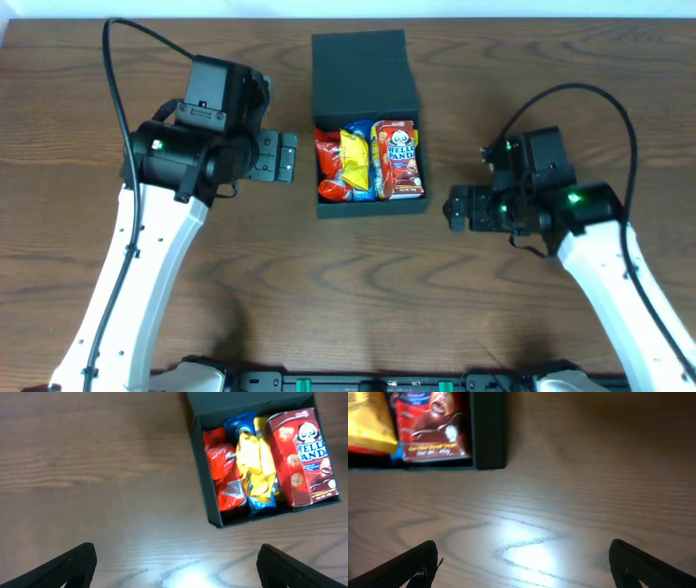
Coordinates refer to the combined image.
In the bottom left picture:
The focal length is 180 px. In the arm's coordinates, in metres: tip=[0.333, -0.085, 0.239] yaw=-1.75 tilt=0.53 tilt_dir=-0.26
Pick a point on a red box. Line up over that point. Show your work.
Red box: at (302, 457)
Going straight down, the gripper lands at: (169, 517)
Offset right in the image ≈ 0.196 m
Offset up in the image ≈ 0.096 m
Image right, in the arm's axes = (cos(yaw), sin(yaw)) = (cos(-1.75), sin(-1.75)) = (-0.178, -0.984)
Image up, in the arm's axes = (-sin(yaw), cos(yaw)) = (0.984, -0.178)
Move = offset right × image right + offset up × image up = 0.196 × (-0.178, -0.984) + 0.096 × (0.984, -0.178) = (0.060, -0.210) m
New position = tip + move = (0.333, -0.085) + (0.060, -0.210) = (0.393, -0.295) m
Length of the move = √(0.060² + (-0.210)²) = 0.218 m
Lined up already (within 0.02 m)? 0.218 ≥ 0.02, so no
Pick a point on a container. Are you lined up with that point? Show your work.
Container: at (209, 490)
Going straight down, the gripper lands at: (169, 517)
Offset right in the image ≈ 0.066 m
Offset up in the image ≈ 0.049 m
Image right, in the arm's axes = (cos(yaw), sin(yaw)) = (cos(-1.75), sin(-1.75)) = (-0.178, -0.984)
Image up, in the arm's axes = (-sin(yaw), cos(yaw)) = (0.984, -0.178)
Move = offset right × image right + offset up × image up = 0.066 × (-0.178, -0.984) + 0.049 × (0.984, -0.178) = (0.036, -0.074) m
New position = tip + move = (0.333, -0.085) + (0.036, -0.074) = (0.369, -0.159) m
Length of the move = √(0.036² + (-0.074)²) = 0.082 m
Lined up (within 0.02 m)? 0.082 ≥ 0.02, so no
